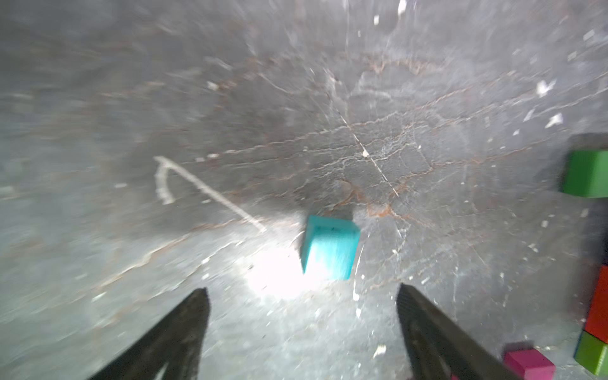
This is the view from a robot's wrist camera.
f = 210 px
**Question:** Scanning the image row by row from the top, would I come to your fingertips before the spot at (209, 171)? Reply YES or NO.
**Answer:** NO

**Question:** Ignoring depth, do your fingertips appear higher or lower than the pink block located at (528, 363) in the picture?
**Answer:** higher

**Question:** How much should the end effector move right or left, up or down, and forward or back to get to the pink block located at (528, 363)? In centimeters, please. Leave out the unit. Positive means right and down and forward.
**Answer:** [+18.4, +11.5, +3.0]

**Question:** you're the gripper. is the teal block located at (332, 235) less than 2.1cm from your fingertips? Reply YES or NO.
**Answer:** NO

